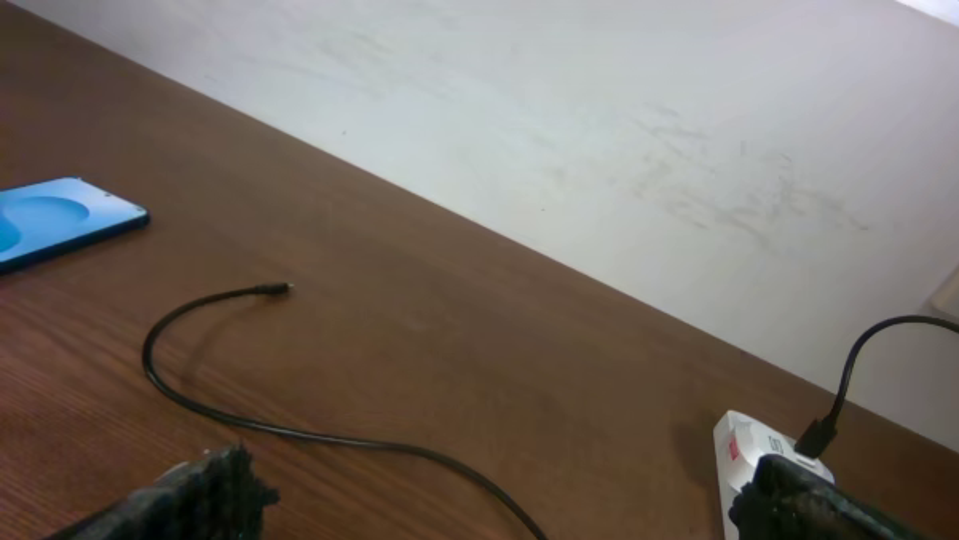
The straight-line distance between the gripper tips and the phone near column 61, row 214 is 42 cm.
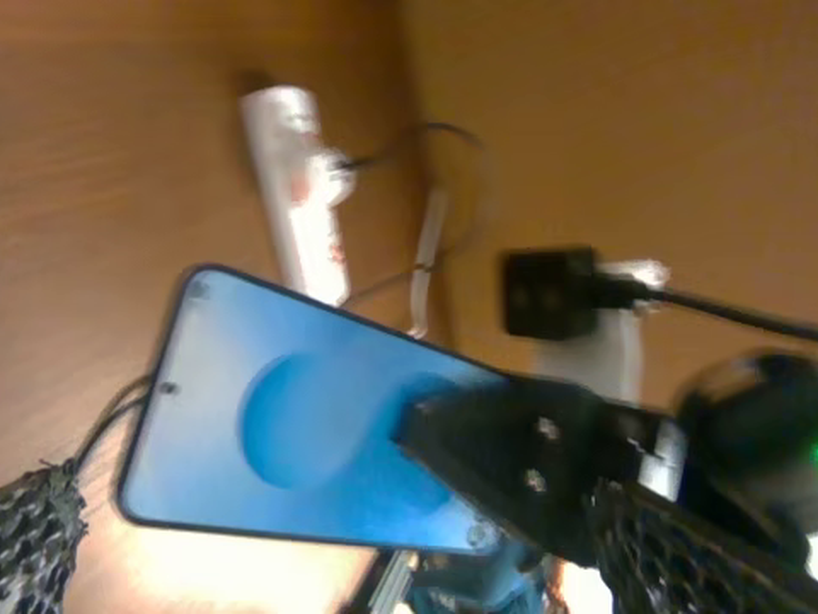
The straight-line distance between the gripper tips and the phone near column 264, row 457 is 8 cm.
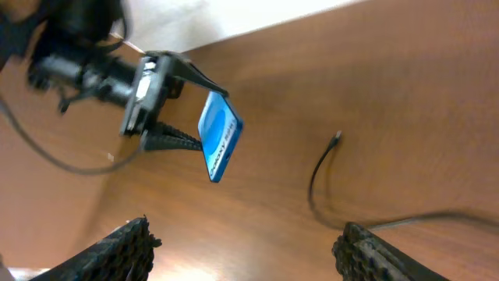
The straight-line distance between the gripper tips and the phone near column 221, row 121 is 20 cm.
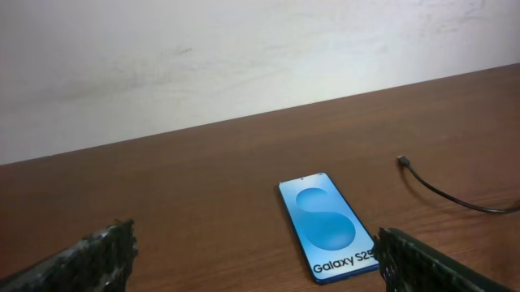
The straight-line distance between the gripper tips and the phone near column 336, row 242 is 22 cm.
